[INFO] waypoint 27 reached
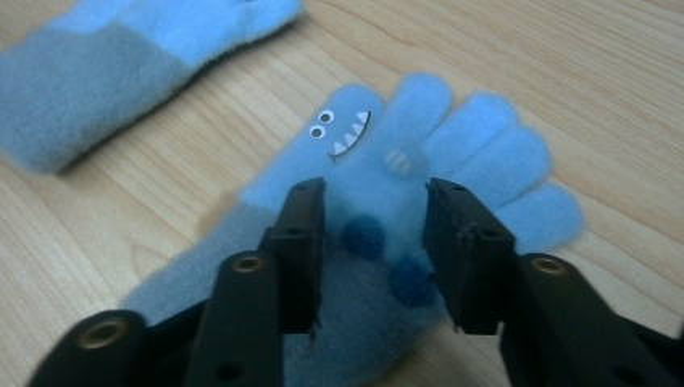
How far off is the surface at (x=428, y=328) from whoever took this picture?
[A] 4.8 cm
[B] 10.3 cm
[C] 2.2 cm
[B] 10.3 cm
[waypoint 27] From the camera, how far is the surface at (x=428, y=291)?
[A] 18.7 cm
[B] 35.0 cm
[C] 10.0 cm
[C] 10.0 cm
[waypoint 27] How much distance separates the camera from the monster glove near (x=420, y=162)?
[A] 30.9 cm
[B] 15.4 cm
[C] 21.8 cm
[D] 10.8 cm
[D] 10.8 cm
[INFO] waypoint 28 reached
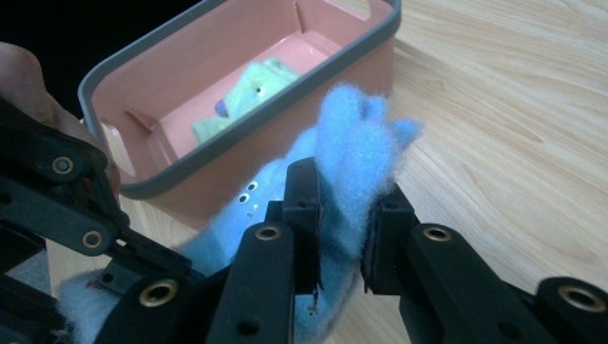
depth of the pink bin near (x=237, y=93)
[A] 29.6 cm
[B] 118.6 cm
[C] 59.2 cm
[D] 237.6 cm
[A] 29.6 cm
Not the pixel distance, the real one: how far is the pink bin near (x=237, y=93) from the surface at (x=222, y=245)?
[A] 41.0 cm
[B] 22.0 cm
[B] 22.0 cm
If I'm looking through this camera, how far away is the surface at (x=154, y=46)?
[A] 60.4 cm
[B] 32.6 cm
[B] 32.6 cm
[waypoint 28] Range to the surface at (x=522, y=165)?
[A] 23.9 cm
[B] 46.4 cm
[A] 23.9 cm
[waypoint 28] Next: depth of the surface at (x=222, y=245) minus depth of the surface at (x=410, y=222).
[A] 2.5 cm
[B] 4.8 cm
[A] 2.5 cm
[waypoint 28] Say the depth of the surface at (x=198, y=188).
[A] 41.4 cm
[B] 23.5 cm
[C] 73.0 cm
[B] 23.5 cm
